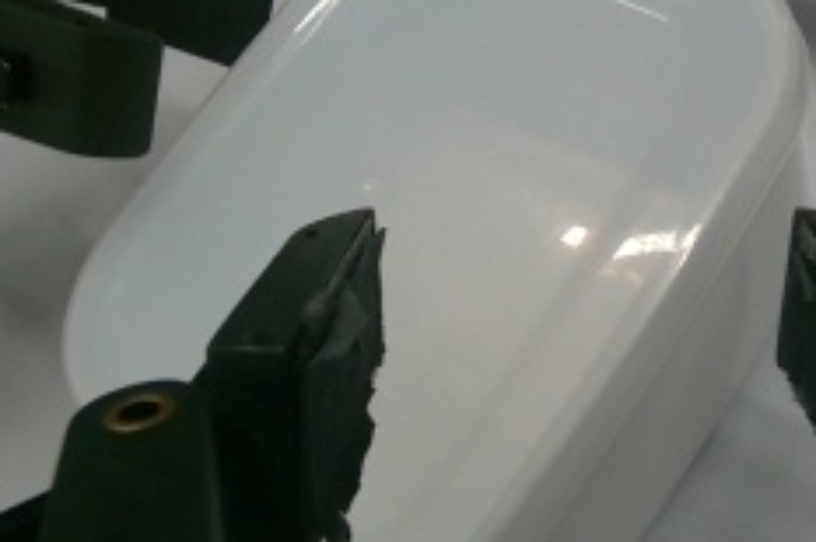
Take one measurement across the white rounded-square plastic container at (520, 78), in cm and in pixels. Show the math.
True span ≈ 12.1 cm
Edge pixels: (222, 90), (694, 452)
Apparent span = √((694 − 222)² + (452 − 90)²) = 595 px
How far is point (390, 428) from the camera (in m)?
0.108
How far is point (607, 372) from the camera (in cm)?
9.8
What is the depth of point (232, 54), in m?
0.183
